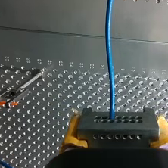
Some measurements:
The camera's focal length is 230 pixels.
For this image, determine the depth of the spot at (133, 107). Use a full sentence. The camera is separated from the spot at (133, 107) by 45.5 centimetres.
The orange-tipped clip @ (4, 102) — depth? Use a full sentence. The orange-tipped clip @ (4, 102) lies at roughly 30.7 centimetres from the camera.
Is it the case that the spot at (40, 157) lies farther from the camera than the spot at (131, 36)? Yes or no? yes
Estimate the distance that separates the orange-tipped clip @ (4, 102) and the spot at (99, 14). Use a full sentence. The distance separating the orange-tipped clip @ (4, 102) and the spot at (99, 14) is roughly 22.3 centimetres.
